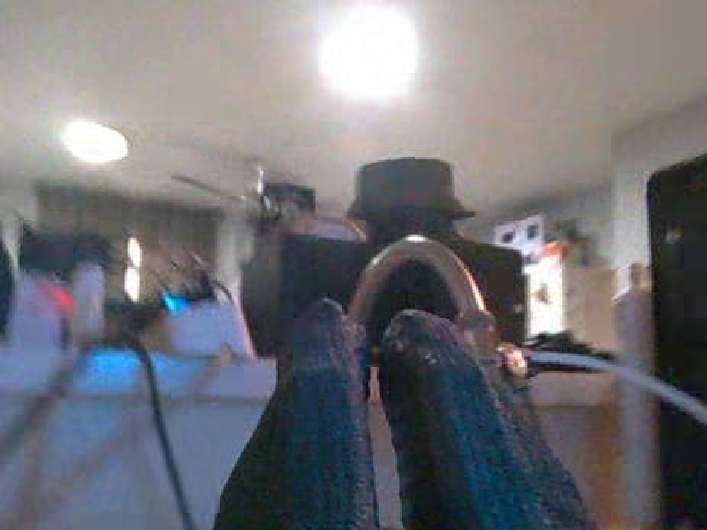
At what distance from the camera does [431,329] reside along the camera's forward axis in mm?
86

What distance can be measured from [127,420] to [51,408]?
0.060m

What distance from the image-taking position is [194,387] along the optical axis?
491 mm

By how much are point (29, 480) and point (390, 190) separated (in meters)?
0.535

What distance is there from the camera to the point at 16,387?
431 mm

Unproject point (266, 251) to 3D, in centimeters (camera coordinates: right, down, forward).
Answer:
(-10.1, -1.4, 70.8)

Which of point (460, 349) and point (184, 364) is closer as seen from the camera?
point (460, 349)

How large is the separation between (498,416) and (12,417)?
1.601ft

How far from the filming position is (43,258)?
51.0 cm

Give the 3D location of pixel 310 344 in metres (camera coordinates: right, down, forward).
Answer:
(-0.006, 0.011, 0.082)

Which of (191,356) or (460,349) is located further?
(191,356)

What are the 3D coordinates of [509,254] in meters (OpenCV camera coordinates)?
(0.196, -0.012, 0.794)

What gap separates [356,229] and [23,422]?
1.385 ft

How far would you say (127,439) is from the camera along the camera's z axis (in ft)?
1.620

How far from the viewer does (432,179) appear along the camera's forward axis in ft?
2.656

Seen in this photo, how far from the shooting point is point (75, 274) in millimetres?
488

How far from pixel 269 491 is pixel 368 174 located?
0.790m

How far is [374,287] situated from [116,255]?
23.1cm

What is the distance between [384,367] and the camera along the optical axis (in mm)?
86

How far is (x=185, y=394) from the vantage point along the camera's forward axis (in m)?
0.489
